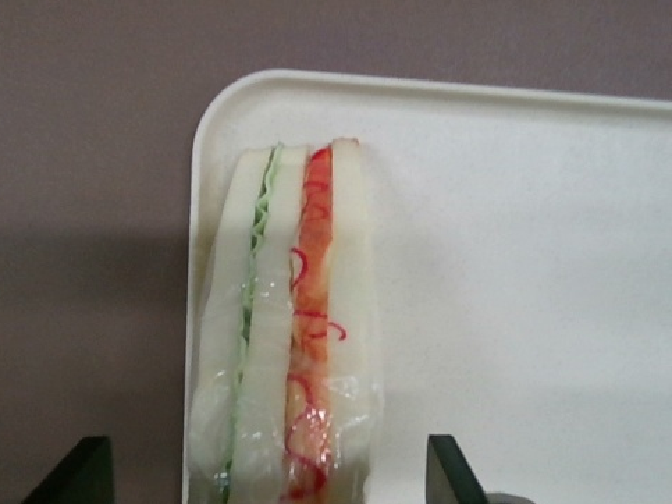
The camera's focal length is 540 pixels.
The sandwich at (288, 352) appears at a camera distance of fifteen centimetres.
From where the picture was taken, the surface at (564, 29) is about twenty-two centimetres away.
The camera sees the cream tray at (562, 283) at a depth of twenty-three centimetres.
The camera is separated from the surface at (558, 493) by twenty-three centimetres.
